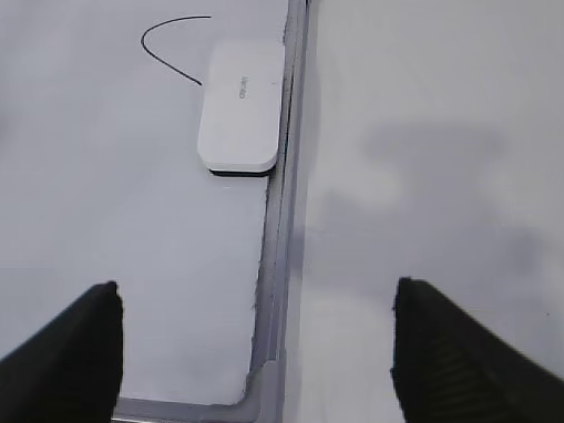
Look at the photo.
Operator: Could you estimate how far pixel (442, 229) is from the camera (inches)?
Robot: Roughly 16.0in from the viewpoint.
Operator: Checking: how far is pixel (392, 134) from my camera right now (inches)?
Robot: Its depth is about 17.6in.
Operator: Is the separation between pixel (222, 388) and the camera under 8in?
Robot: nope
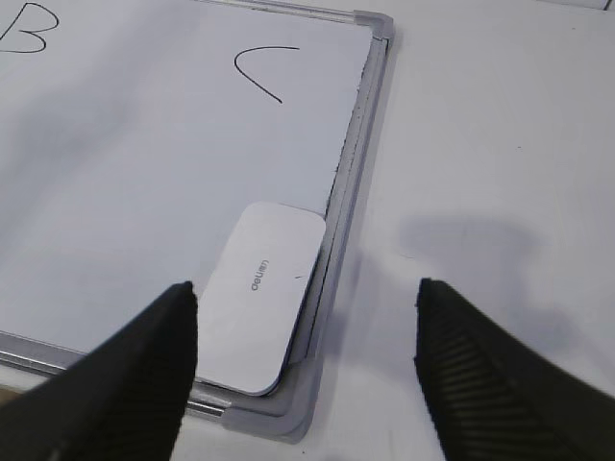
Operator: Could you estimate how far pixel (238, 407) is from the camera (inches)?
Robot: Roughly 11.0in from the viewpoint.
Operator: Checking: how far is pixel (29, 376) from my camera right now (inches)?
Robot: Its depth is about 11.7in.
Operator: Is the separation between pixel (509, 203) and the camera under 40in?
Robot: yep
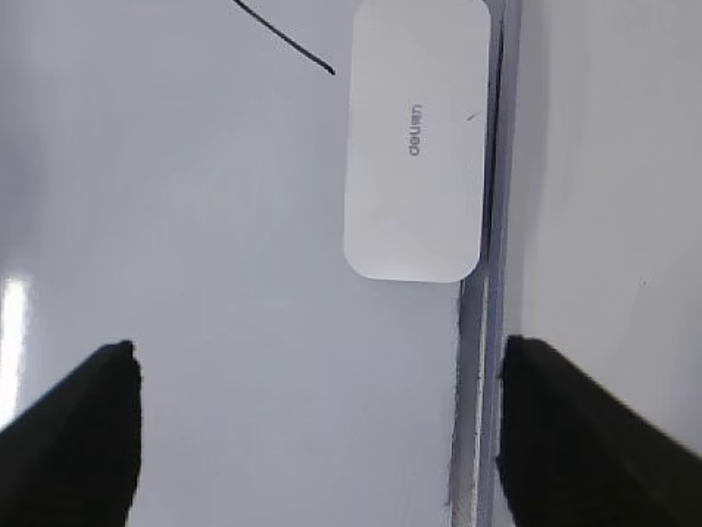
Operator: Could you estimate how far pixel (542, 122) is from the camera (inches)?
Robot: Roughly 14.2in from the viewpoint.
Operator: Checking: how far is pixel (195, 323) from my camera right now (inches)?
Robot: Its depth is about 15.2in.
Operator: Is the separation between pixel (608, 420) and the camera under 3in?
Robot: nope
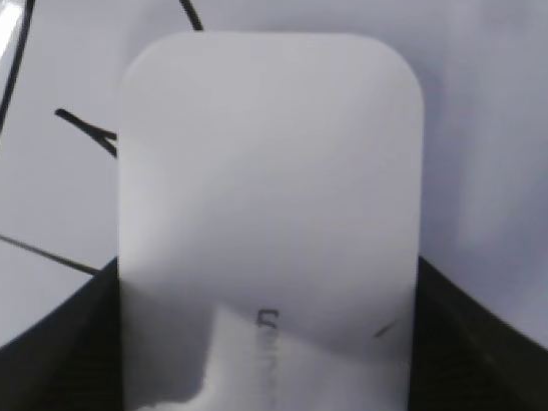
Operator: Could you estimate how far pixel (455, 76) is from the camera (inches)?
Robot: Roughly 5.4in from the viewpoint.
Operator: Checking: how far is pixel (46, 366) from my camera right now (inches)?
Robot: Its depth is about 2.9in.
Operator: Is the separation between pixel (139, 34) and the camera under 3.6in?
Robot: nope
